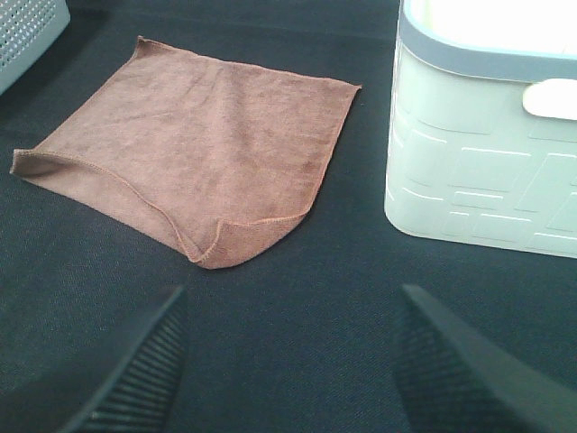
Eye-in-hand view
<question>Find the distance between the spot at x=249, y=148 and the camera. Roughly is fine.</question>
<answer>Roughly 51 centimeters.</answer>
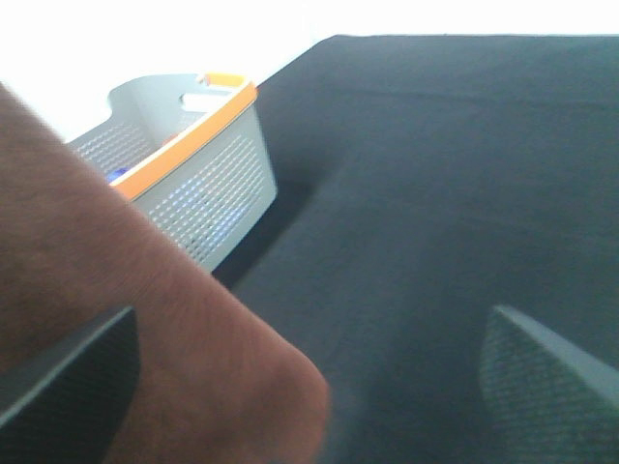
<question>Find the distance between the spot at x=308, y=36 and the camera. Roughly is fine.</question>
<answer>Roughly 133 centimeters.</answer>
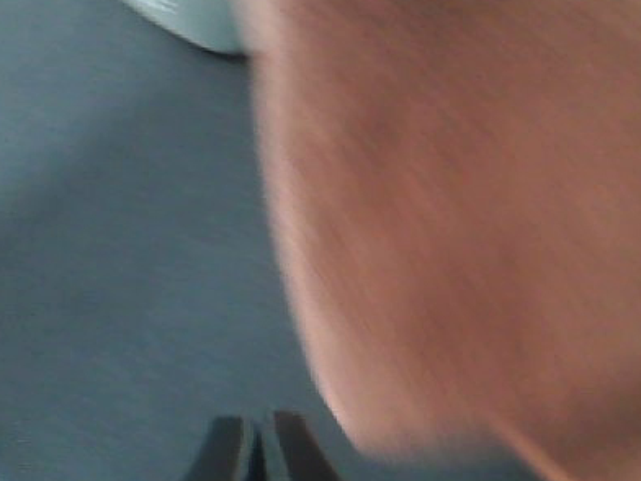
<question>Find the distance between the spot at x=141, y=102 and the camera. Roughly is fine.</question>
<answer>Roughly 49 centimeters.</answer>
